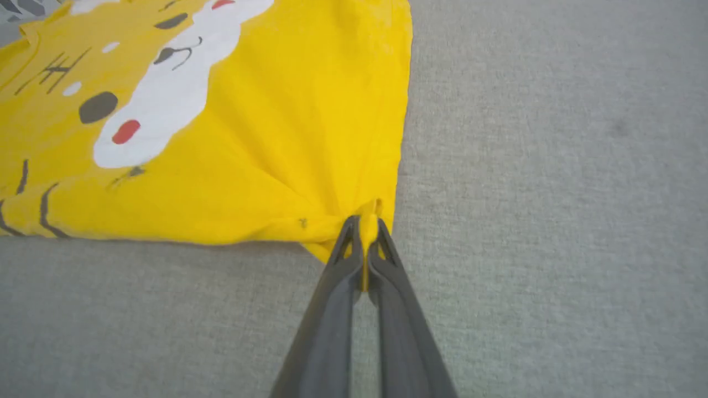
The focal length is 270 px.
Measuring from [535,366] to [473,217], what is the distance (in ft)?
0.219

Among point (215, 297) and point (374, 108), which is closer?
point (215, 297)

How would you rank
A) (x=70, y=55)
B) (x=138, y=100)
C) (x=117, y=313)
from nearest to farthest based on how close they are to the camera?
(x=117, y=313) < (x=138, y=100) < (x=70, y=55)

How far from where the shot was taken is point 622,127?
15.5cm

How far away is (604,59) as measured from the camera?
18.2 centimetres

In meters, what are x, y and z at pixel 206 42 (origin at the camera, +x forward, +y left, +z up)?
(0.220, 0.121, 0.129)

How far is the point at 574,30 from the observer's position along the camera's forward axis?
0.654 feet

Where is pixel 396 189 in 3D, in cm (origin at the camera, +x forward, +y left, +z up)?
(14.7, -2.3, 0.5)

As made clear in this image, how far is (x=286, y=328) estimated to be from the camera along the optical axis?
12.5 cm

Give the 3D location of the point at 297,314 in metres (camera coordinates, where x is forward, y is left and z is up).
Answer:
(0.127, 0.026, -0.054)

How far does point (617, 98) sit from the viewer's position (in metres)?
0.165

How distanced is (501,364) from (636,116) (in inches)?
6.63

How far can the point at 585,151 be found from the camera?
5.87 inches

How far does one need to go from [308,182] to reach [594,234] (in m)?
0.142

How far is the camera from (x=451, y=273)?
0.417 ft

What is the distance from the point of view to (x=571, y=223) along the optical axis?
13.3 centimetres

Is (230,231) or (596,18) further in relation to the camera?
(596,18)

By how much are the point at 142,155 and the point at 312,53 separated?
0.125 meters

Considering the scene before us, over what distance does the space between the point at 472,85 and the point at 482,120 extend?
0.096ft

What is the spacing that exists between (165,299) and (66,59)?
0.914 ft

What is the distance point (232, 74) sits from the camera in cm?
18.6

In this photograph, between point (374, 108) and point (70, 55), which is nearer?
point (374, 108)

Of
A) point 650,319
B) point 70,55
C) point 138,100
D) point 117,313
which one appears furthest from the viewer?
point 70,55
